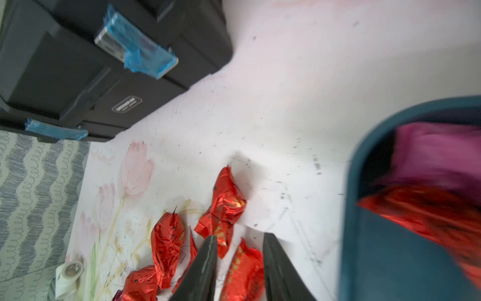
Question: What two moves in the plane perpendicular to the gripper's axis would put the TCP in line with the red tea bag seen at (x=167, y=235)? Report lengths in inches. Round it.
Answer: left: 4 in and down: 5 in

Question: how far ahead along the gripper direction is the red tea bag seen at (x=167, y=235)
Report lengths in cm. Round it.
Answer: 10 cm

